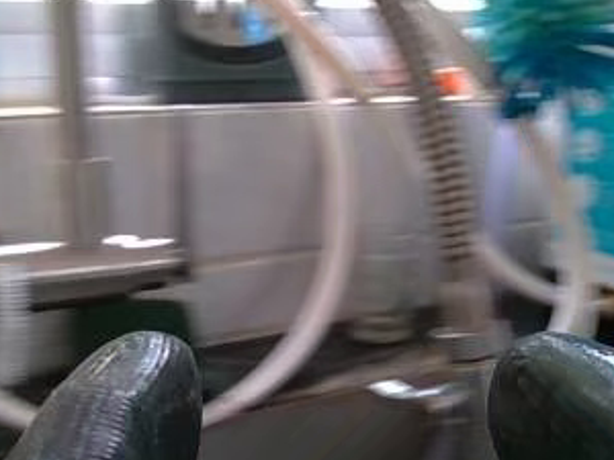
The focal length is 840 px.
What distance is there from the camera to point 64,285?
34.4 centimetres

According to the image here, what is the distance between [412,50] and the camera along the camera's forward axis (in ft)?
0.94

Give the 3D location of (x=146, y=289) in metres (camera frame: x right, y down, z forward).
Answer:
(-0.073, 0.027, 0.371)

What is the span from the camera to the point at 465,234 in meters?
0.29

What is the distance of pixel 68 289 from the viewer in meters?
0.35

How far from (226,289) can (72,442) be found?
0.36 meters

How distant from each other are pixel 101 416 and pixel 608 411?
0.153ft

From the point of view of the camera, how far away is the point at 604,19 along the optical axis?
31.8 centimetres

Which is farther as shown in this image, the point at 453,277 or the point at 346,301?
the point at 346,301

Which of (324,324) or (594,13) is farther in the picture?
(324,324)

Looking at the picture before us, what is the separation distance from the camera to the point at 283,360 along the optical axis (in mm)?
390

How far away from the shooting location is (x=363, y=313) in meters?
0.46

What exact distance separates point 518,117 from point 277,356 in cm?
15.8

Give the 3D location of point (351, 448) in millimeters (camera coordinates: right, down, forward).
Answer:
(23, 113, 412)

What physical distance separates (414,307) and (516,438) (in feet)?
1.23

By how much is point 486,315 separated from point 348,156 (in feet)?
0.55

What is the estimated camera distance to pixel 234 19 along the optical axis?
1.500ft

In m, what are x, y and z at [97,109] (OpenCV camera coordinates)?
(-0.096, -0.055, 0.376)

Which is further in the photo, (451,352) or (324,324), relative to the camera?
(324,324)

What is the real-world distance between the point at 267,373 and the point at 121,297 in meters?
0.08

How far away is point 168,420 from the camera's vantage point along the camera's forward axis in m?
0.09
